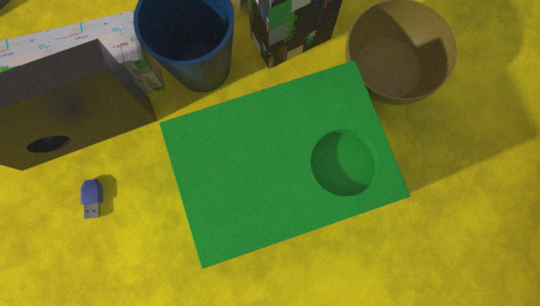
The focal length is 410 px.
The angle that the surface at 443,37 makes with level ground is 82°.
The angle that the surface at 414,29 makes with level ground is 65°.
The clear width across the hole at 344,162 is 4.6 centimetres.
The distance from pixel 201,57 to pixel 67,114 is 10.1 centimetres.
